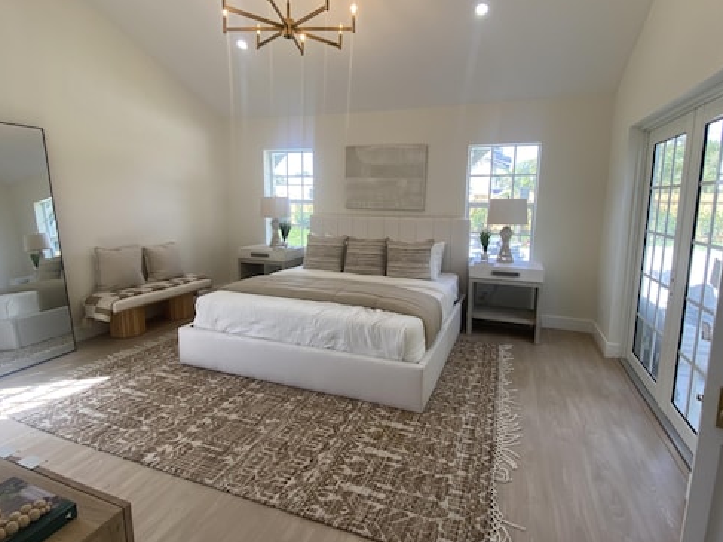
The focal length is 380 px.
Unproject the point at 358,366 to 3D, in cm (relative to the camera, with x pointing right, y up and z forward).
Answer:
(-2, -63, 264)

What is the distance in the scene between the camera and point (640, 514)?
5.94ft

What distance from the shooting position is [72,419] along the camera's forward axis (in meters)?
2.55

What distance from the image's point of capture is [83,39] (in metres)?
3.60

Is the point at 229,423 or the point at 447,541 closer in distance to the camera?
the point at 447,541

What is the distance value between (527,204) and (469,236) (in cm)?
70

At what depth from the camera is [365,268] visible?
403cm

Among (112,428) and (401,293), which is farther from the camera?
(401,293)

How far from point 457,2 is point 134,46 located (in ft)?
11.2

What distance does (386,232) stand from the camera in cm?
458

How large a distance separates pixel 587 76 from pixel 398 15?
190 centimetres

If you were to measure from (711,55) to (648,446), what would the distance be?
85.6 inches

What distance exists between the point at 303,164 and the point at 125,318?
277cm

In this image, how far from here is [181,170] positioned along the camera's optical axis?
4802 mm

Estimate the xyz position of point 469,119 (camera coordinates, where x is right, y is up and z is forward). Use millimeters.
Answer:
(1219, 1707, 4156)

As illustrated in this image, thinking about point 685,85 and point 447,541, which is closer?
point 447,541

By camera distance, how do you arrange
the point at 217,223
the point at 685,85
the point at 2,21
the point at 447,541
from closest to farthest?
the point at 447,541, the point at 685,85, the point at 2,21, the point at 217,223

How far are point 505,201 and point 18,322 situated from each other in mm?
4475

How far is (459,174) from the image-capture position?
4.28 metres

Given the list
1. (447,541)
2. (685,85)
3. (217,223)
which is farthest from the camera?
(217,223)

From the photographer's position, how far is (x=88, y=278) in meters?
3.90

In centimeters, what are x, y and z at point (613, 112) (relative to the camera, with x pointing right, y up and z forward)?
(252, 159, 365)

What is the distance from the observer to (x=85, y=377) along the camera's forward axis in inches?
122
